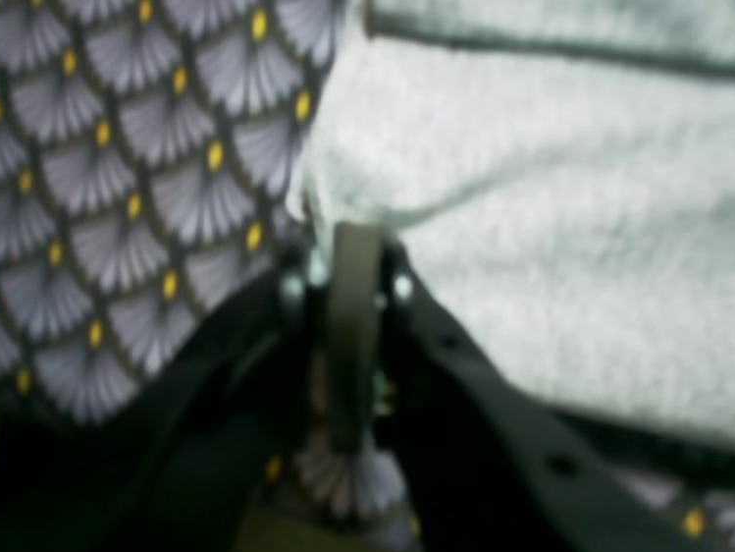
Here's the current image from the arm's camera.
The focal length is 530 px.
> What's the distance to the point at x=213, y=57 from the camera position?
154 mm
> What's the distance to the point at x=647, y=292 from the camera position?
128 mm
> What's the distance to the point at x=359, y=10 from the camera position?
151 mm
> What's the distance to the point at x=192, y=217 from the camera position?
149 mm
